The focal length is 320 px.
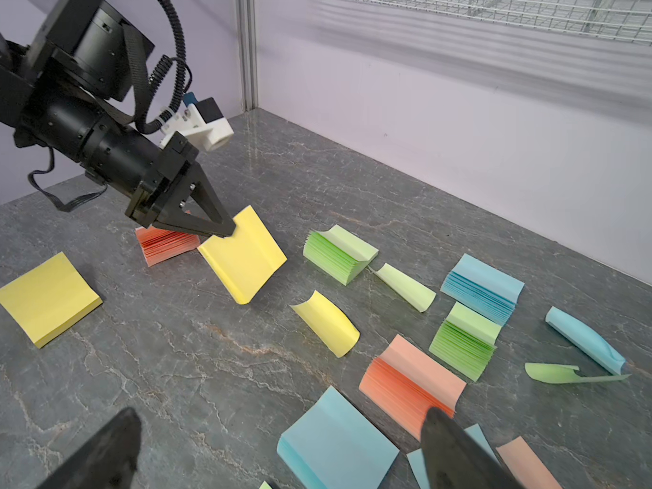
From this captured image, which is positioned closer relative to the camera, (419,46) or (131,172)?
(131,172)

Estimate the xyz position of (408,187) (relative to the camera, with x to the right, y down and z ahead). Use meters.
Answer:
(0.145, -0.097, 0.613)

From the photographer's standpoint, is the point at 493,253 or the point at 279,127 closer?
the point at 493,253

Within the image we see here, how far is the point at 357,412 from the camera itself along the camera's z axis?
0.307 meters

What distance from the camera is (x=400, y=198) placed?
585 mm

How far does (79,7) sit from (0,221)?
1.435 ft

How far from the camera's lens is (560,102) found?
49.2cm

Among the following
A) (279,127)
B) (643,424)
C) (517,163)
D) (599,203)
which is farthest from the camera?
(279,127)

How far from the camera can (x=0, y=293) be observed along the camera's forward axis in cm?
29.8

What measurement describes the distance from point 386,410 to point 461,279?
0.193m

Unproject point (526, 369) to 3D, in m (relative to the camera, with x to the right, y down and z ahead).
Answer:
(0.210, 0.125, 0.380)

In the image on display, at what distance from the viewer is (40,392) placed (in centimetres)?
28.3

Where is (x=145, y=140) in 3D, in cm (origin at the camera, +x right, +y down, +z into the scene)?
(-16.2, -8.8, 26.7)

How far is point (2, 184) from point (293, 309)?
581 mm

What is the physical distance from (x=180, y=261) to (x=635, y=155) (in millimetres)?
603

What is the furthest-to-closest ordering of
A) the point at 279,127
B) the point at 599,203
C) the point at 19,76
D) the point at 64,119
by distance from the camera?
the point at 279,127 → the point at 599,203 → the point at 64,119 → the point at 19,76

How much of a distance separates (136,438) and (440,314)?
0.385 m

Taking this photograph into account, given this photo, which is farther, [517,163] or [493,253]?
[517,163]

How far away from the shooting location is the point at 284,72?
761 millimetres

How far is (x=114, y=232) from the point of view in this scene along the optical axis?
1.480 ft

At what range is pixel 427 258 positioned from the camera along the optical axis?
0.487m

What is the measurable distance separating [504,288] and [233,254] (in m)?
0.346

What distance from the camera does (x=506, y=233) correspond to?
545 mm
